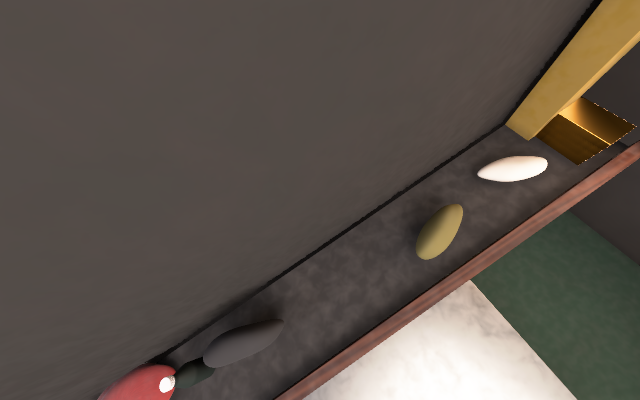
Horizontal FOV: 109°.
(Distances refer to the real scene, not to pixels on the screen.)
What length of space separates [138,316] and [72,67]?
0.557 m

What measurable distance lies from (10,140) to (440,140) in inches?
32.08

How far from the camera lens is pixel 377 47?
0.998ft

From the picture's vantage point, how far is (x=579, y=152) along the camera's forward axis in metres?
0.752

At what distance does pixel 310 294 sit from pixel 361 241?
0.847 feet

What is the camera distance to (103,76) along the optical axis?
18.2 cm

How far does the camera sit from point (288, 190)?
17.94 inches

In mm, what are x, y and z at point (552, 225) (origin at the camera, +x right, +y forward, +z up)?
(1582, 1563, -174)

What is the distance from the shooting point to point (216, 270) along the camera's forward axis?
0.557 m

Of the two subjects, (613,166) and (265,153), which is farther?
(613,166)

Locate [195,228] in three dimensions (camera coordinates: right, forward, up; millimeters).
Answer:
(-211, 390, -48)

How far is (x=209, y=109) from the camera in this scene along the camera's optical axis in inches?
9.72

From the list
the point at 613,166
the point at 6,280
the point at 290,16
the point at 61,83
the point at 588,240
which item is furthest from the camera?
the point at 588,240

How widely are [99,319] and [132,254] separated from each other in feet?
0.724

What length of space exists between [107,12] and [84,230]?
0.248m

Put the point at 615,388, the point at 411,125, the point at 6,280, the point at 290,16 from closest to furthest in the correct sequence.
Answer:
the point at 290,16 → the point at 6,280 → the point at 411,125 → the point at 615,388

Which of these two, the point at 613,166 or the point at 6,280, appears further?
the point at 613,166

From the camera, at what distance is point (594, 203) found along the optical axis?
1407 millimetres

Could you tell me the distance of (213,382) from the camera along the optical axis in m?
0.759

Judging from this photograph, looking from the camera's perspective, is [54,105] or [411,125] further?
[411,125]

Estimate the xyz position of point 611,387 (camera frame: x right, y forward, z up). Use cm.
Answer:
(155.9, 122.8, -100.3)

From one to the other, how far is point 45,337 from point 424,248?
841mm

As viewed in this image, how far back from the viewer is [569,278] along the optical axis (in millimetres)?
1437
